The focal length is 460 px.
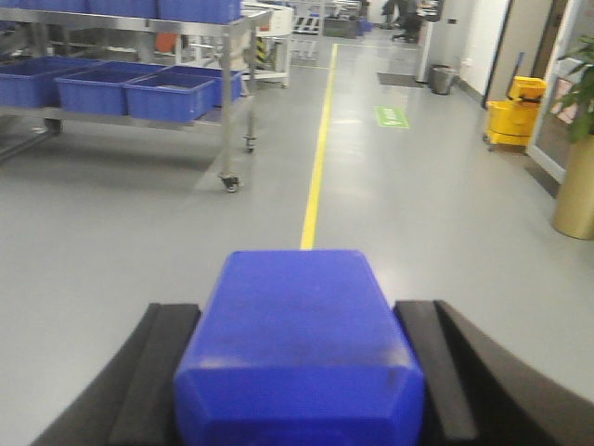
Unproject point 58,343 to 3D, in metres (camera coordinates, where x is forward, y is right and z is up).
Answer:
(1.430, -0.733, -0.415)

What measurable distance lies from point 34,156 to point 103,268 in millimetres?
1409

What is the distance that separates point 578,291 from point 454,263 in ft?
1.661

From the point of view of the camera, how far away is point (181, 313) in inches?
4.18

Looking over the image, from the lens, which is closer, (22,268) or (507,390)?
(507,390)

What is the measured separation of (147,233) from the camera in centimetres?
202.9

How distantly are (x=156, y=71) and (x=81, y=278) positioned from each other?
4.879ft

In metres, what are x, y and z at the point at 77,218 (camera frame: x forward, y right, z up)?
(2.128, -1.003, -0.048)

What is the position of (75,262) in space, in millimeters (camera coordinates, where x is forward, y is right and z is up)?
(1813, -861, -211)

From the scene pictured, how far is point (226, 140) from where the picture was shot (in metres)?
2.328

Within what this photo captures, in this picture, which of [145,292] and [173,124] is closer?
[145,292]

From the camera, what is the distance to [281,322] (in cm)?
9.9

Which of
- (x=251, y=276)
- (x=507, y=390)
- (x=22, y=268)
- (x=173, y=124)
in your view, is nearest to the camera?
(x=507, y=390)

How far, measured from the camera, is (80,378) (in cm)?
132.4

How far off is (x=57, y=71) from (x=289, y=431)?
2860 millimetres

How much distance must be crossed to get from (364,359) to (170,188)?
2.482 meters

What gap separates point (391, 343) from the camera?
0.088 meters

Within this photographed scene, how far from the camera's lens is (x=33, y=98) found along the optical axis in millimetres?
2351

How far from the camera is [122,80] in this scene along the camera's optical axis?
9.020ft

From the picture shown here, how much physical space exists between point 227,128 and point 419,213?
1.097 meters

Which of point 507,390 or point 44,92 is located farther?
point 44,92

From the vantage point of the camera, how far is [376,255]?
80.82 inches

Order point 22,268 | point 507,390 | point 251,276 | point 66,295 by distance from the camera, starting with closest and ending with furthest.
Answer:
point 507,390 < point 251,276 < point 66,295 < point 22,268
